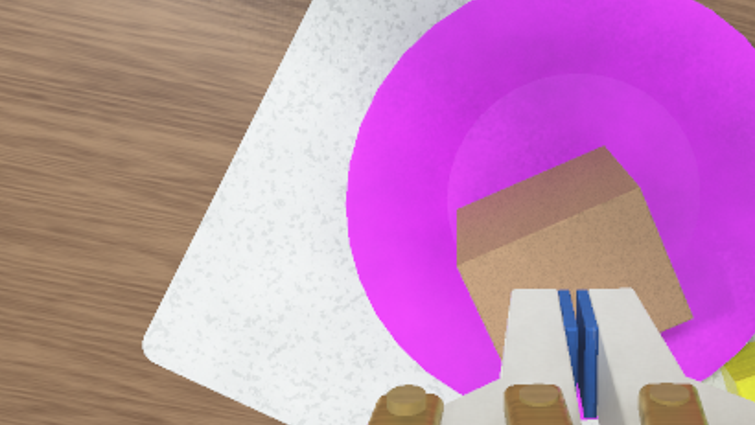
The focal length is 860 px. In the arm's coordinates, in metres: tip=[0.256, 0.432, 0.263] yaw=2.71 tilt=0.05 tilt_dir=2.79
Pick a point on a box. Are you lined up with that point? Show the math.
Box: pixel (566, 241)
Going straight down, the gripper lands at: (498, 99)
Error right in the image ~ 0.022 m
Error up in the image ~ -0.043 m
Image right, in the arm's axes = (cos(yaw), sin(yaw)) = (cos(2.71), sin(2.71)) = (-0.908, 0.418)
Image up, in the arm's axes = (-sin(yaw), cos(yaw)) = (-0.418, -0.908)
Move = error right * image right + error up * image up = 0.022 * (-0.908, 0.418) + (-0.043) * (-0.418, -0.908) = (-0.002, 0.048) m
Target = tip + move = (0.256, 0.432) + (-0.002, 0.048) = (0.254, 0.480) m
Distance to move = sqrt((-0.002)**2 + 0.048**2) = 0.048 m
Lined up (within 0.02 m)? 0.048 >= 0.02, so no
